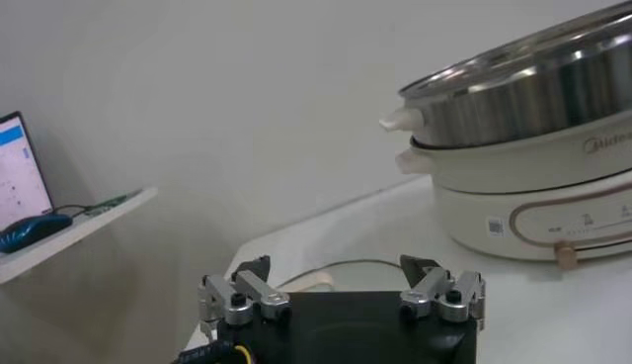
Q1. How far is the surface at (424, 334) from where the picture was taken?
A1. Estimated at 144 millimetres.

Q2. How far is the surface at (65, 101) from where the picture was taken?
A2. Estimated at 719 millimetres.

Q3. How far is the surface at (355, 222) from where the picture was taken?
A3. Estimated at 649 millimetres.

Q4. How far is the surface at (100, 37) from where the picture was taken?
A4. Estimated at 682 millimetres.

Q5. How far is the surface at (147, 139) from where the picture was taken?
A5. Estimated at 739 millimetres.

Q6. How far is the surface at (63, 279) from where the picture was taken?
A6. Estimated at 842 millimetres.

